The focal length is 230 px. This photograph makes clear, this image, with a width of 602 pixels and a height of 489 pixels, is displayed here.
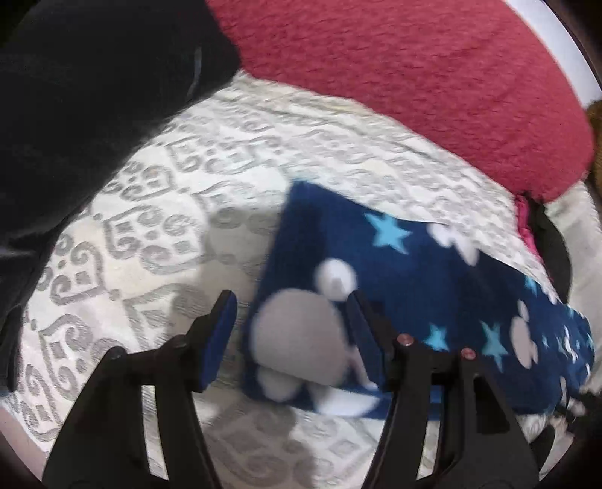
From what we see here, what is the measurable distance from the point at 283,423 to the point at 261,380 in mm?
33

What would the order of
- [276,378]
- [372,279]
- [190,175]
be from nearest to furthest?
1. [276,378]
2. [372,279]
3. [190,175]

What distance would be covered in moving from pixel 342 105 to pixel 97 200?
1.371ft

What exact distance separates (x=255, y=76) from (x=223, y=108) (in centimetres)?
14.0

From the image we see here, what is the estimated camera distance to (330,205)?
7.93 inches

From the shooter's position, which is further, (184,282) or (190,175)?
(190,175)

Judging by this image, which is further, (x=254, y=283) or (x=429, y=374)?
(x=254, y=283)

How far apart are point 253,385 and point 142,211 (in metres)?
0.174

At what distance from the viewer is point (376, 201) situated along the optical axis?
0.903 ft

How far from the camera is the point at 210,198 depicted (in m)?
0.207

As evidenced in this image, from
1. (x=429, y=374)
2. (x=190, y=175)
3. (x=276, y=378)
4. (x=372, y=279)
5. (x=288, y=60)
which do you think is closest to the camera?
(x=429, y=374)

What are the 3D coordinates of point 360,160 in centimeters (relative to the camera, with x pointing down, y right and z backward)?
(-12.5, 10.2, -32.6)

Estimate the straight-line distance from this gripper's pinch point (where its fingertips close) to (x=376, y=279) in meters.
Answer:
0.073

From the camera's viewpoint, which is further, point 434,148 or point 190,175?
point 434,148

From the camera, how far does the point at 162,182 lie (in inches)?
7.97

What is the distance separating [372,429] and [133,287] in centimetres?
19.9

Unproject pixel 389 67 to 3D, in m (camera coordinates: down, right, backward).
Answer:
(-0.322, 0.178, -0.305)

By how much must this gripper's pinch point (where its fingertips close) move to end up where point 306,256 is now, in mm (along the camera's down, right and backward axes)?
(-25, 10, -32)

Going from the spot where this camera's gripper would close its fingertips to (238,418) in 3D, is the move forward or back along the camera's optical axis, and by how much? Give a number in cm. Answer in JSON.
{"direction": "back", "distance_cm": 2.5}

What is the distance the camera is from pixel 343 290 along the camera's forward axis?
15.2 centimetres

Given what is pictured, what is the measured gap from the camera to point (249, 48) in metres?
0.321

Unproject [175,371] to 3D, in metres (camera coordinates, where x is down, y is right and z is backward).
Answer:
(0.043, -0.039, -0.060)

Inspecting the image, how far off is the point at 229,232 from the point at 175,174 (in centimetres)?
9.8

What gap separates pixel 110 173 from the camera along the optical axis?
18.2 cm

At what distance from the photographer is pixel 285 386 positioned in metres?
0.116

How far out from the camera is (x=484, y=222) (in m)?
0.320

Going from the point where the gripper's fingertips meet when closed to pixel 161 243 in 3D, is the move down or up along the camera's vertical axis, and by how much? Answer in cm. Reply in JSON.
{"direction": "up", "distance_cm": 3.4}
